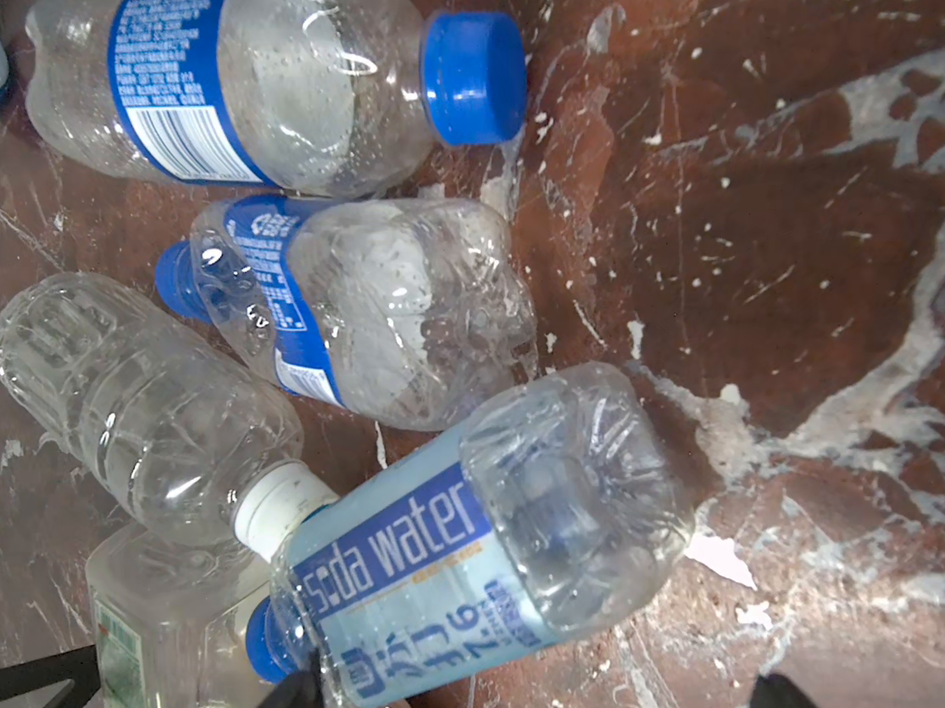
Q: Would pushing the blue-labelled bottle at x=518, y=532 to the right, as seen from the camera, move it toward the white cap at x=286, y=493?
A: no
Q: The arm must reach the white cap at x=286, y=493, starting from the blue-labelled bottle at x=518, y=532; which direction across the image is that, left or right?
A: left
